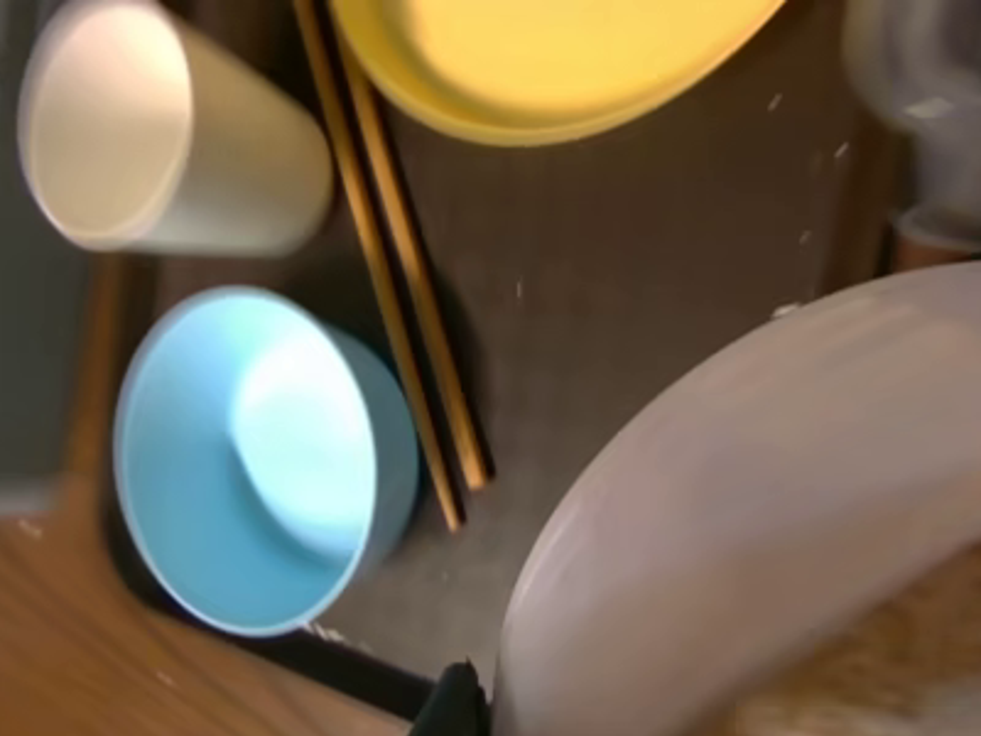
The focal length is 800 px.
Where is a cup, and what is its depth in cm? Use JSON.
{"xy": [175, 158], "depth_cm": 25.5}
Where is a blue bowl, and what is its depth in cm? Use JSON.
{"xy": [263, 428], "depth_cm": 32.8}
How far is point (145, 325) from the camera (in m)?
0.355
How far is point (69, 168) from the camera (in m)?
0.267
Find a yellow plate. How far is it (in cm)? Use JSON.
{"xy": [518, 72], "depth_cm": 26.8}
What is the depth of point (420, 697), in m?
0.301
